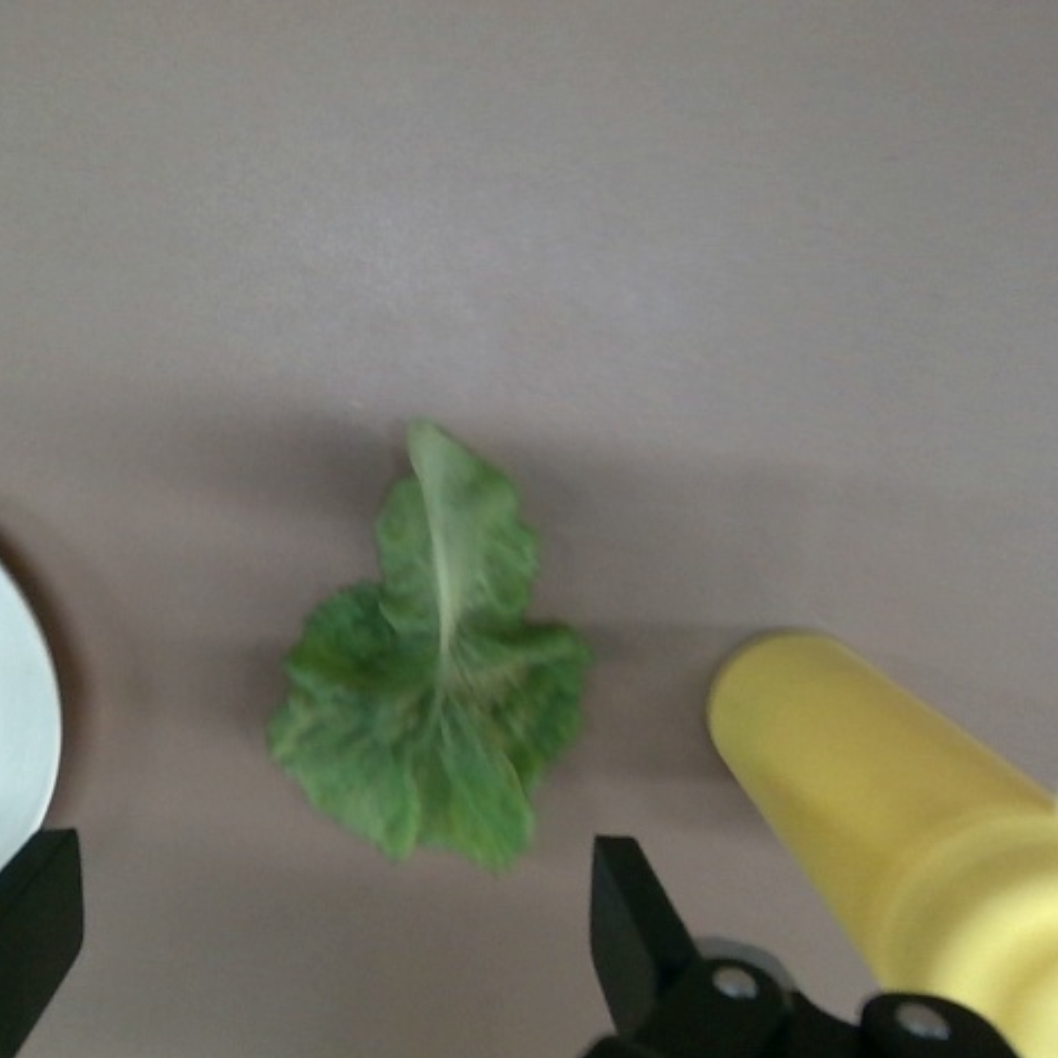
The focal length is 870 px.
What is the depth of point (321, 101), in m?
0.304
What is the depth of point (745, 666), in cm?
32.5
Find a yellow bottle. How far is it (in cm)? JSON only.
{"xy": [967, 886], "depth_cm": 18.8}
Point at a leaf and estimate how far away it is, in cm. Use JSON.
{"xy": [433, 704], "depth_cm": 32.8}
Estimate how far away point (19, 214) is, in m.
0.317
